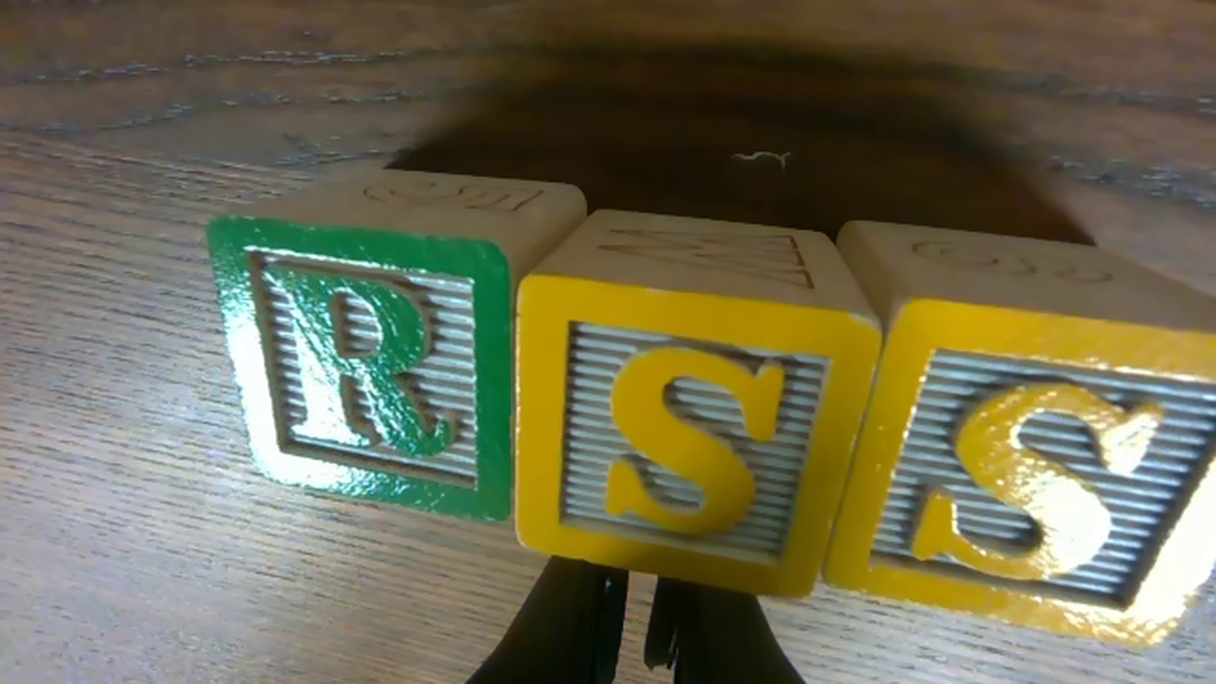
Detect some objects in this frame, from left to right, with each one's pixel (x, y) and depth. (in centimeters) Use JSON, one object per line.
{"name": "green wooden letter block", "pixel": [369, 320], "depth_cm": 5.8}
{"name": "yellow wooden letter block", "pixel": [692, 394], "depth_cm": 5.5}
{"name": "yellow wooden letter block", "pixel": [1036, 445], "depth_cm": 5.1}

